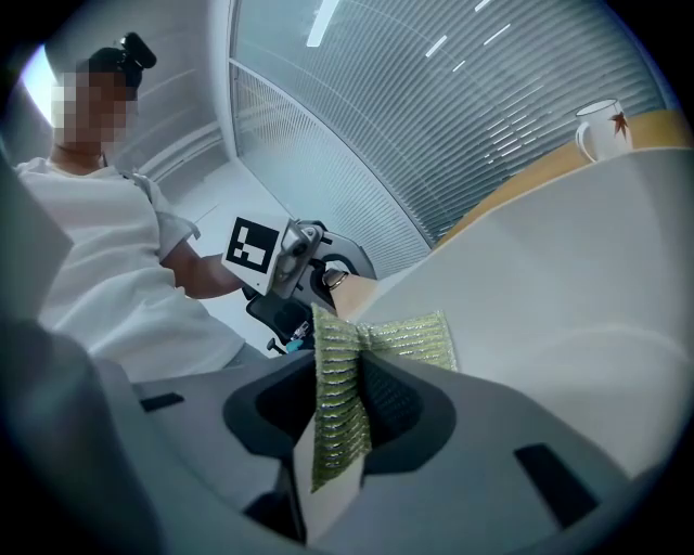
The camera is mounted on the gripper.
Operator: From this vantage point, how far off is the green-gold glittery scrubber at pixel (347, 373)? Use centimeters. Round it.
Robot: The distance between the lens and the green-gold glittery scrubber at pixel (347, 373) is 10 cm.
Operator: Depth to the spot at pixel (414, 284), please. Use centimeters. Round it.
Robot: The spot at pixel (414, 284) lies at roughly 12 cm from the camera.
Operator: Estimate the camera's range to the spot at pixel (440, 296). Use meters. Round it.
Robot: The camera sees the spot at pixel (440, 296) at a depth of 0.11 m.
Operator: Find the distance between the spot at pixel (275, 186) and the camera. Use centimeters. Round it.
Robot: In this image, the depth of the spot at pixel (275, 186) is roughly 140 cm.
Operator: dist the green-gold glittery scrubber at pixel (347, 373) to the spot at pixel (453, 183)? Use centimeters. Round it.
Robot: The 3D distance between the green-gold glittery scrubber at pixel (347, 373) and the spot at pixel (453, 183) comes to 73 cm.
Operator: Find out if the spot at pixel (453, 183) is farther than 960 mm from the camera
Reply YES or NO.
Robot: NO
